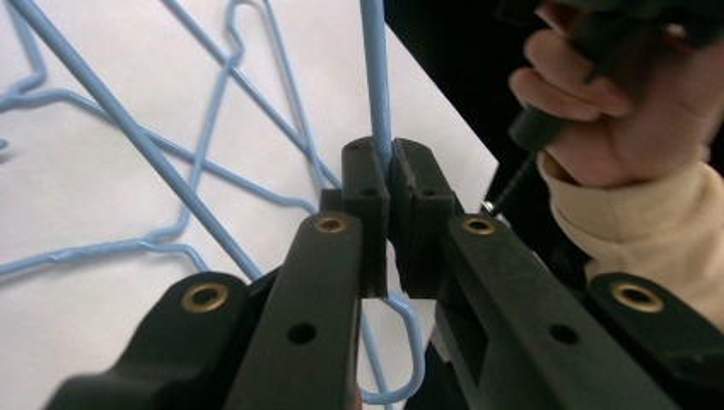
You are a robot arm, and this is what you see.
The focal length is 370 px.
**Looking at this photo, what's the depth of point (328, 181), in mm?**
280 mm.

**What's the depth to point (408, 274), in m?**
0.092 m.

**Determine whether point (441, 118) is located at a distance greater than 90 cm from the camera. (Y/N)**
N.

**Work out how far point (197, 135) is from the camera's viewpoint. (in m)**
0.226 m.

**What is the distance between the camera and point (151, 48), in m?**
0.229 m.

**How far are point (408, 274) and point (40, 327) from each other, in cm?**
15.6 cm.

